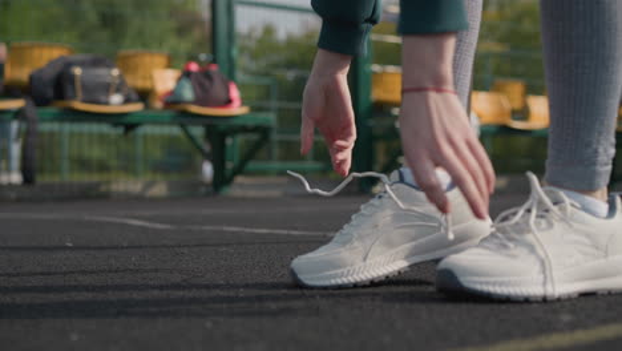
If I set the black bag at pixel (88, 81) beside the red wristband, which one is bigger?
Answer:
the black bag
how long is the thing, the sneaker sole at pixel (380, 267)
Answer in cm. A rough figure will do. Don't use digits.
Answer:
twenty-five centimetres
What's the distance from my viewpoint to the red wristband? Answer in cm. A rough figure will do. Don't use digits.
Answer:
one hundred forty-three centimetres
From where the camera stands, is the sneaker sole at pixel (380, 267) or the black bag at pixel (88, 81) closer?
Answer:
the sneaker sole
